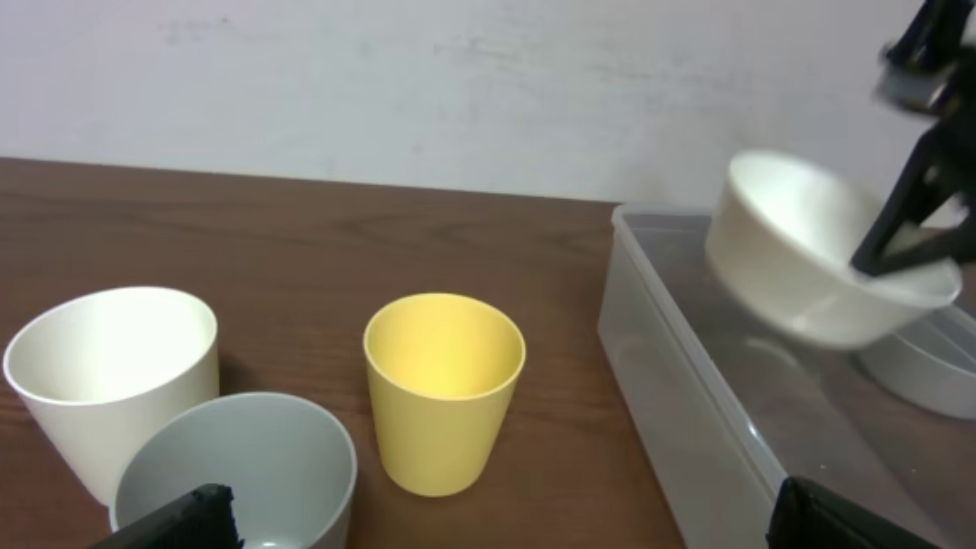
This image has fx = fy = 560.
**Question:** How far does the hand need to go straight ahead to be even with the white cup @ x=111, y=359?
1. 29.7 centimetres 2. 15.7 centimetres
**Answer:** 2

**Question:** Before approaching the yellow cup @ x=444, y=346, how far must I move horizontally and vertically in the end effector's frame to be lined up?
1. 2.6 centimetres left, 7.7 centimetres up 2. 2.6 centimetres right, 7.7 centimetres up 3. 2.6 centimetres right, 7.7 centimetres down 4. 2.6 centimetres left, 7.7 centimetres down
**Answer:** 4

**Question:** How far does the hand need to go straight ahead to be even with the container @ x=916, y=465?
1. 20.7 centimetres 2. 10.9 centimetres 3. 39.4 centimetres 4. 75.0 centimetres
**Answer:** 1

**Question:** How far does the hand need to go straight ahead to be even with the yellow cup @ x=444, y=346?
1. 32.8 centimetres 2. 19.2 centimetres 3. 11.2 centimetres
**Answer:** 2

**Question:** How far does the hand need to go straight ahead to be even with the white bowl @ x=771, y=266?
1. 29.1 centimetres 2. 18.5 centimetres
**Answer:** 2

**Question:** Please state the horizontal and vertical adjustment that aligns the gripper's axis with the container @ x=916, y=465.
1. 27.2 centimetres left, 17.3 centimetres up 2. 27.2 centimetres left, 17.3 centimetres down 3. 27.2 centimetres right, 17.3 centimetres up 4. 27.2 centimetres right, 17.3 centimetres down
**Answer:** 4

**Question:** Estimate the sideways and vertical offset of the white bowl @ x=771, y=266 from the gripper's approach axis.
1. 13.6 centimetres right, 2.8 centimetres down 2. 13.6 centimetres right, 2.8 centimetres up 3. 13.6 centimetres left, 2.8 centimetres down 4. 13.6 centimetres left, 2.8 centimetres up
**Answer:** 1

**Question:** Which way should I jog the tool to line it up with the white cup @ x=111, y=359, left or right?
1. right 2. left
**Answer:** 2

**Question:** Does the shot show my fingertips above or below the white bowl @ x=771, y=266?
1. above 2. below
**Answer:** 2

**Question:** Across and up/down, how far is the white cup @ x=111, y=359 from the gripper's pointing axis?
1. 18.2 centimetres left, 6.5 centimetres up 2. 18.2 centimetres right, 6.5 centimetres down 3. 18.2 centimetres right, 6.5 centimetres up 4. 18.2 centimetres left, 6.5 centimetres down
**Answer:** 4

